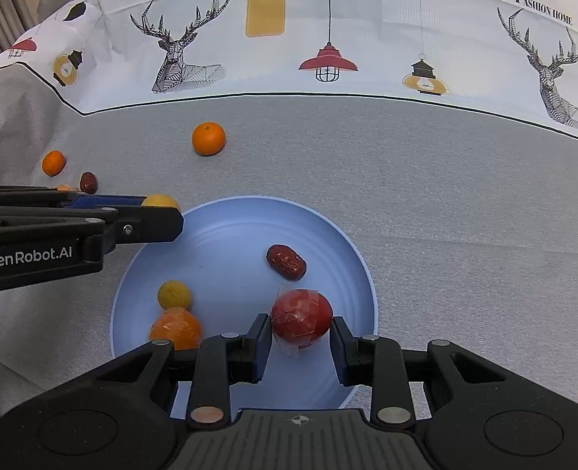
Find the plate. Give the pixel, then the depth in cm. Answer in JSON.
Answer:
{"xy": [228, 223], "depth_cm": 27.1}

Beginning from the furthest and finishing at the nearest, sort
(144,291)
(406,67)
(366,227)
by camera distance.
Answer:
(406,67) > (366,227) > (144,291)

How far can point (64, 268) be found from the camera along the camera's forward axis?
89 mm

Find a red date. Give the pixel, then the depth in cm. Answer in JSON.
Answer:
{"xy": [286, 262], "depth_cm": 23.8}

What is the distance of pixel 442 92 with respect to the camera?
0.367m

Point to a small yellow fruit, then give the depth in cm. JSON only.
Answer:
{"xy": [174, 294], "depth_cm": 22.9}

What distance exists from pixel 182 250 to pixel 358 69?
13.28 inches

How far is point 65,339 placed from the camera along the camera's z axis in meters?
0.235

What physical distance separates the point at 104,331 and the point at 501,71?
0.608 meters

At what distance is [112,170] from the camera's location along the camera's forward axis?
1.148 feet

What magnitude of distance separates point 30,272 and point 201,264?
0.605ft

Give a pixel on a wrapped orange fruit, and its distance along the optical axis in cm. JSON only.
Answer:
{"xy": [176, 330], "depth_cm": 20.2}

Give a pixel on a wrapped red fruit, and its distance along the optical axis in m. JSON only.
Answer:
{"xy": [302, 319], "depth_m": 0.137}

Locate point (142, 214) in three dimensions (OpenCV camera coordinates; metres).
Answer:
(-0.071, -0.010, 0.142)

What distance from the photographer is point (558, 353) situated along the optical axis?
0.180 meters

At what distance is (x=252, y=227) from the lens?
0.268m

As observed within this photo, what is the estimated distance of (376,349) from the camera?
0.293 feet

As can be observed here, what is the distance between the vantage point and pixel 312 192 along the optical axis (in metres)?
0.295

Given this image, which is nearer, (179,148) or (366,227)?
(366,227)

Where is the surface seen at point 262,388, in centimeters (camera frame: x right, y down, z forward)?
(-1.9, 10.7, 20.3)

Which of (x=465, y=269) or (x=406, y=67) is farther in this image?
(x=406, y=67)

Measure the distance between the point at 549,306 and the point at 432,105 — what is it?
27.8 centimetres
